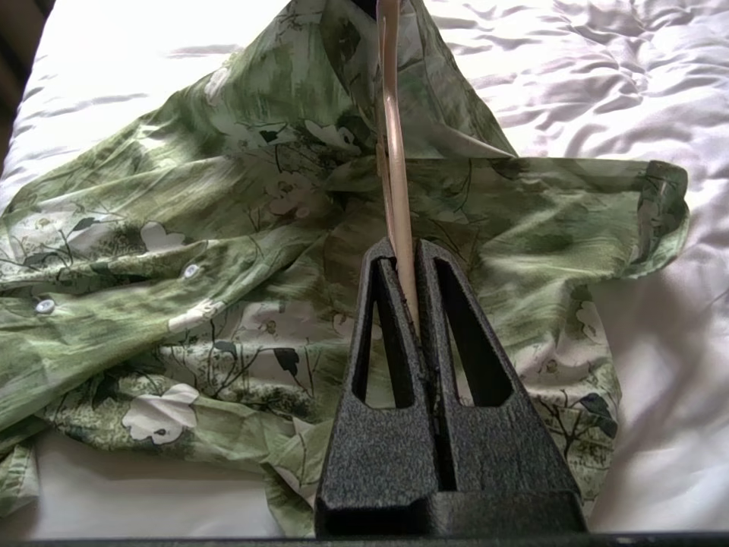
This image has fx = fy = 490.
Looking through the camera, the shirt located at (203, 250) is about 39.7 cm away.
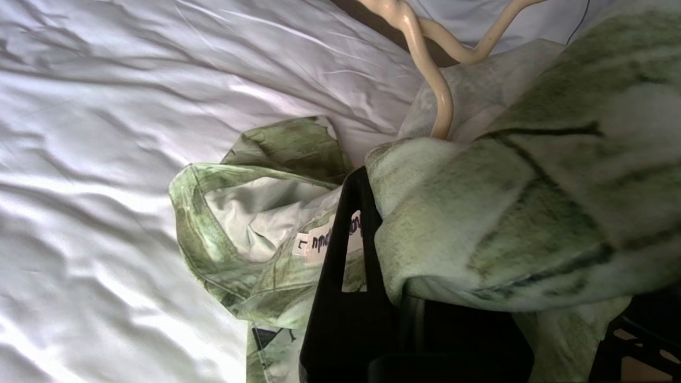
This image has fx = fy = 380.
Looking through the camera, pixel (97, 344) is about 29.9 cm away.
